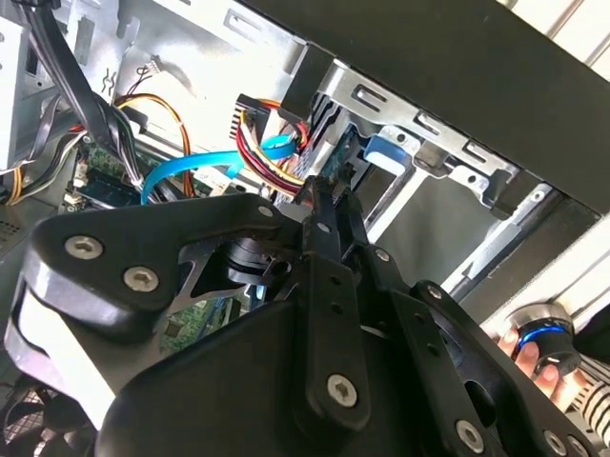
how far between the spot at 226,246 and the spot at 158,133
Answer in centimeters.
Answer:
23.7 centimetres.
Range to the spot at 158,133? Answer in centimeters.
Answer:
30.8 centimetres.
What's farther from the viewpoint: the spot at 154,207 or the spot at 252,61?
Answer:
The spot at 252,61.
